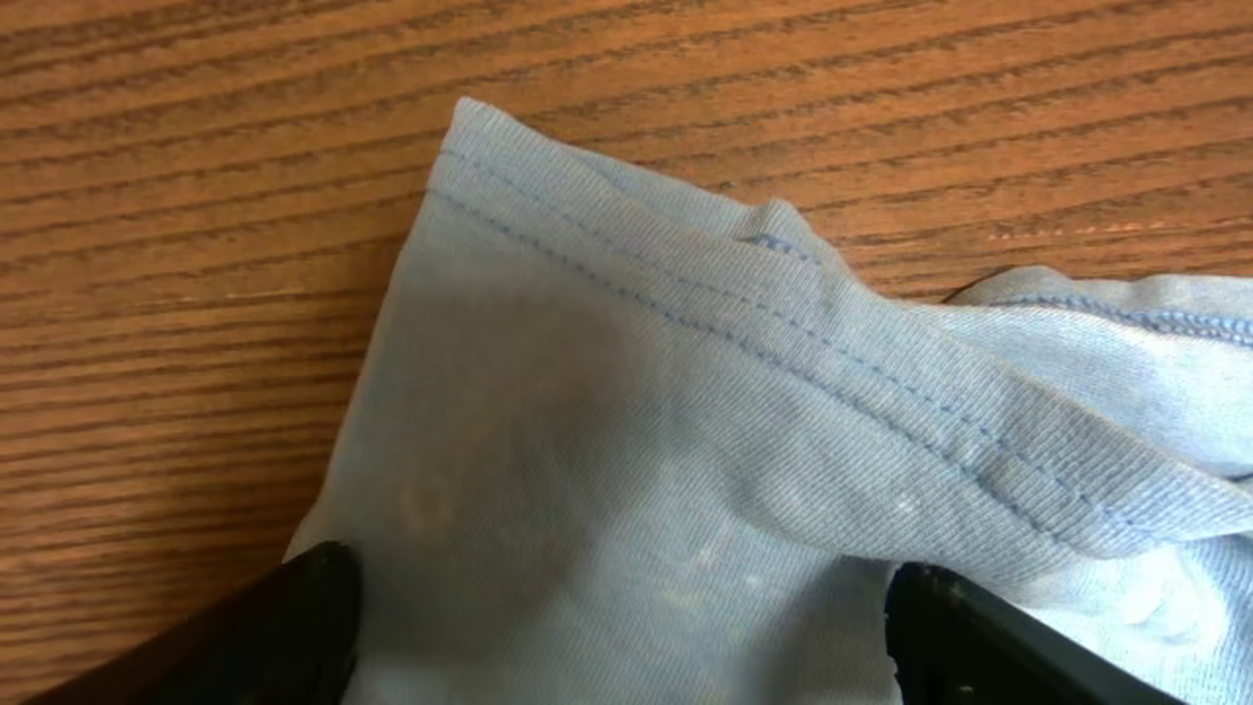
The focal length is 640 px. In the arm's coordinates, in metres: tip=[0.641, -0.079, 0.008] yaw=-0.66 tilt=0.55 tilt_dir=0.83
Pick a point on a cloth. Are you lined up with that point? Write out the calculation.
Cloth: pixel (668, 437)
Where the gripper would land: (622, 579)
Gap right in the image ≈ 0.006 m
Gap up in the image ≈ 0.021 m
Image right, in the arm's axes = (cos(yaw), sin(yaw)) = (cos(-0.66), sin(-0.66)) = (0.790, -0.613)
Image up, in the arm's axes = (-sin(yaw), cos(yaw)) = (0.613, 0.790)
Move = gap right × image right + gap up × image up = 0.006 × (0.790, -0.613) + 0.021 × (0.613, 0.790) = (0.018, 0.013) m
Goal = tip + move = (0.641, -0.079) + (0.018, 0.013) = (0.659, -0.066) m
Length of the move = √(0.018² + 0.013²) = 0.022 m
Lined up (within 0.02 m)? 0.022 ≥ 0.02, so no
